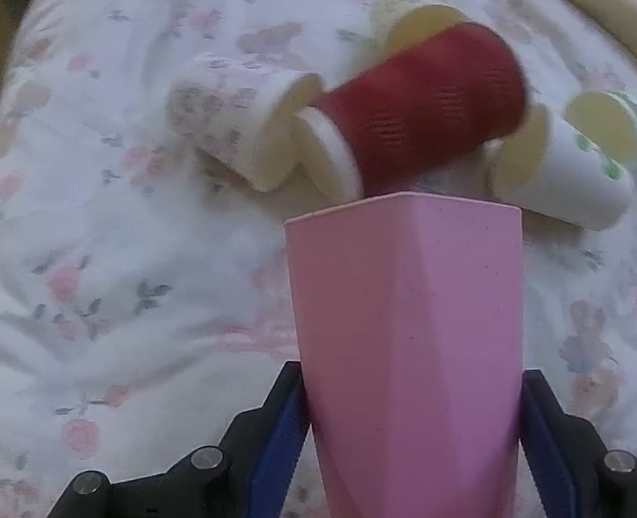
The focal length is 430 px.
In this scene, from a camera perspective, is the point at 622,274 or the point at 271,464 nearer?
the point at 271,464

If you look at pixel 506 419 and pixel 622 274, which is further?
pixel 622 274

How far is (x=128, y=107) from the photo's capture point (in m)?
0.261

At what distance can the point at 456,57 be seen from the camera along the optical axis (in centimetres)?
21.5

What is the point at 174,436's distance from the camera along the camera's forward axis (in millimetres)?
188

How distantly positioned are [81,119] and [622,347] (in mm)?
394

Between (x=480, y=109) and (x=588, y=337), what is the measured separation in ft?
0.522

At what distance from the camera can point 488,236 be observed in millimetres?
92

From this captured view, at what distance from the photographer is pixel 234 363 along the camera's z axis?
0.690ft

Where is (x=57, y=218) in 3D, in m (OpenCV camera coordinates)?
(-0.155, -0.023, 0.220)

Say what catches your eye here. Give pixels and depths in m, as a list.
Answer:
- floral bedsheet (130, 266): 0.221 m
- floral cup (235, 125): 0.206 m
- pink faceted cup (410, 371): 0.086 m

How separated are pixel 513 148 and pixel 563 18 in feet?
0.813

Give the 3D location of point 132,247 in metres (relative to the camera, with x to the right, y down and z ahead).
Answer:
(-0.105, -0.007, 0.226)

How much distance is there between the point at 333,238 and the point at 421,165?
152 millimetres

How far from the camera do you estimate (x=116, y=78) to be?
0.867ft

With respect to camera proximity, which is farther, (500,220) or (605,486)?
(500,220)

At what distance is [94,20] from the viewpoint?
27.7 centimetres

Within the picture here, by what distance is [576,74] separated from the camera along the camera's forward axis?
0.334 metres
